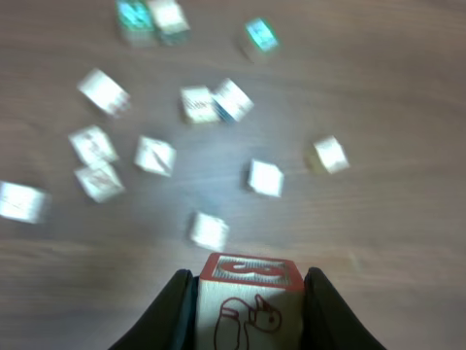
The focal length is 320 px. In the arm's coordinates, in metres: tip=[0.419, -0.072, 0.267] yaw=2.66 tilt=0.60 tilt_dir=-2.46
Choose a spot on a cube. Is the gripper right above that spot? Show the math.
Cube: pixel (250, 286)
Spot straight below the gripper: (236, 287)
Gap right in the picture: about -0.001 m
Gap up in the picture: about 0.003 m
Picture right, in the arm's axes = (cos(yaw), sin(yaw)) = (cos(2.66), sin(2.66)) = (-0.886, 0.463)
Picture up, in the arm's axes = (-sin(yaw), cos(yaw)) = (-0.463, -0.886)
Move = gap right * picture right + gap up * picture up = -0.001 * (-0.886, 0.463) + 0.003 * (-0.463, -0.886) = (-0.001, -0.003) m
Target = tip + move = (0.419, -0.072) + (-0.001, -0.003) = (0.418, -0.075) m
Distance to move = sqrt((-0.001)^2 + (-0.003)^2) = 0.003 m
Lined up (within 0.02 m)? 0.003 < 0.02, so yes
